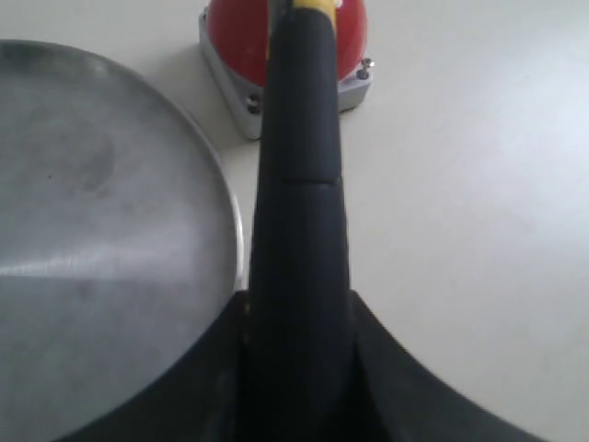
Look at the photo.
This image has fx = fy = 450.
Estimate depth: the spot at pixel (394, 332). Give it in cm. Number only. 22.9
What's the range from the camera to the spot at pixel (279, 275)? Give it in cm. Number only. 8.2
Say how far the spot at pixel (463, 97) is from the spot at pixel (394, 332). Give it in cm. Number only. 16.7
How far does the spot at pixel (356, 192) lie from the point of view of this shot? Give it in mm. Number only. 263
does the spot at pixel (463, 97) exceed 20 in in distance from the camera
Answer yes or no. No
